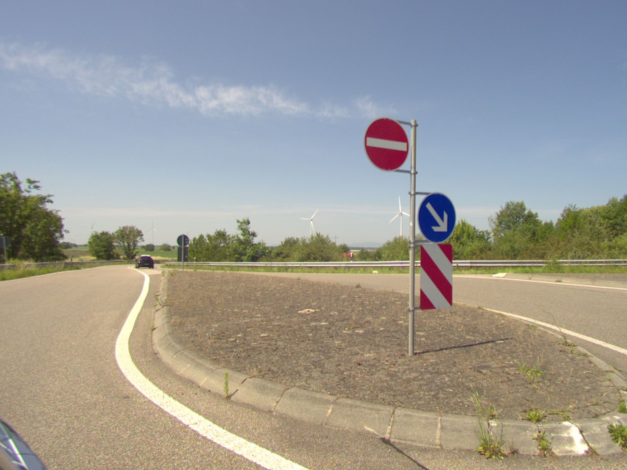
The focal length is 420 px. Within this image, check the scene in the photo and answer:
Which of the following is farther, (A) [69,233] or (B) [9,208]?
(A) [69,233]

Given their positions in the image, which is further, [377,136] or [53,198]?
[53,198]

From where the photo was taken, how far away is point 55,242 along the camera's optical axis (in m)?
57.9

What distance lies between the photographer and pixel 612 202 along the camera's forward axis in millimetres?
70379

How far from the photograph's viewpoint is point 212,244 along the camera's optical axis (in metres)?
57.8

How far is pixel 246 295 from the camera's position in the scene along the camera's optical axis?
1026cm

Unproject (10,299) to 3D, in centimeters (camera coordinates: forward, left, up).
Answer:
(1174, 804, -167)

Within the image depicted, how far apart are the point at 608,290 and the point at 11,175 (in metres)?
44.6

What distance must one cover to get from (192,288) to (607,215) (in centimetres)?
7814

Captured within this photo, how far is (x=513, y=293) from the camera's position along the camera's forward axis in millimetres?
10348

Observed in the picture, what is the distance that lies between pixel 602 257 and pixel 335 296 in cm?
1965

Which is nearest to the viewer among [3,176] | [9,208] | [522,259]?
[522,259]

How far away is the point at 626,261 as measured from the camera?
19.4 m

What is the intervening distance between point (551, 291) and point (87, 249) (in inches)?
3427

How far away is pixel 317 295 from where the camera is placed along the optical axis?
9.62 metres

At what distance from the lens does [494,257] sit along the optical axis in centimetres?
2593

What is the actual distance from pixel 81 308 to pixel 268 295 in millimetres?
4202

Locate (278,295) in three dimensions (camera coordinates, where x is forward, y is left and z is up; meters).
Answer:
(9.96, 0.80, -1.38)

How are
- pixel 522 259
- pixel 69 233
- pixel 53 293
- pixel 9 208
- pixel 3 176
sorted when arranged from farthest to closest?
pixel 69 233 > pixel 3 176 > pixel 9 208 > pixel 522 259 > pixel 53 293

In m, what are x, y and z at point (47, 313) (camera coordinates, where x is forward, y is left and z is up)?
(9.27, 5.60, -1.61)

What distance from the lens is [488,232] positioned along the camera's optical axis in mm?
62816

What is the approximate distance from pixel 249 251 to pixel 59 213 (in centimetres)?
2601

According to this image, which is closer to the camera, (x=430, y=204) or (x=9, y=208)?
(x=430, y=204)
